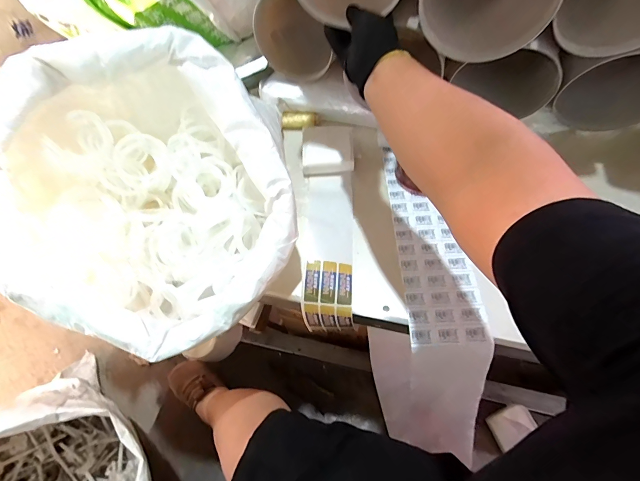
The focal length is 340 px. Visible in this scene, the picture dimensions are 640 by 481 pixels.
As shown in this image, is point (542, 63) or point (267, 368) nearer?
point (542, 63)

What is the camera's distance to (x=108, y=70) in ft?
1.398

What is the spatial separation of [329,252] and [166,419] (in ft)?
2.128

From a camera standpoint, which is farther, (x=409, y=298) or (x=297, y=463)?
(x=409, y=298)

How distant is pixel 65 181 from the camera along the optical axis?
1.416 ft

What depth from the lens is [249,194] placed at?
48.9cm

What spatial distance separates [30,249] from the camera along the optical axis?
1.275 ft

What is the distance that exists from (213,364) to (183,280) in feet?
1.605

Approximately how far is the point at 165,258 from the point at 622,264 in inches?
18.70

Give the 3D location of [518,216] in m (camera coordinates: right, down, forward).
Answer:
(0.139, -0.017, 0.237)

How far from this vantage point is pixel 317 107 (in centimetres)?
65.2

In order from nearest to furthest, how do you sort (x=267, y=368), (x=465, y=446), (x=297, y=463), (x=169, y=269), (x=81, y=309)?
(x=81, y=309) → (x=297, y=463) → (x=169, y=269) → (x=465, y=446) → (x=267, y=368)

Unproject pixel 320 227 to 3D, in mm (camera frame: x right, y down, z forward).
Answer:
(0, -21, 549)

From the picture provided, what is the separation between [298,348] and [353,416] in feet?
0.692

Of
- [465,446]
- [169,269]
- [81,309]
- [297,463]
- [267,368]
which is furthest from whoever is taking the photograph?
[267,368]

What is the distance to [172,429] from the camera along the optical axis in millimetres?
823

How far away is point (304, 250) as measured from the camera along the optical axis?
0.533 meters

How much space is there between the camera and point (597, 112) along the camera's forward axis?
1.898 feet

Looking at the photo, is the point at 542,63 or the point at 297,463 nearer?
the point at 297,463

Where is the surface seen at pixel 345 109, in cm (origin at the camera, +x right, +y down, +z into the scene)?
(4.9, -24.6, 63.9)

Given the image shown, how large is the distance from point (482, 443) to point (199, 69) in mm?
935

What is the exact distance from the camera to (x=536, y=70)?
0.508 meters

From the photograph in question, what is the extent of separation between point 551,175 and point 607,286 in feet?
0.356
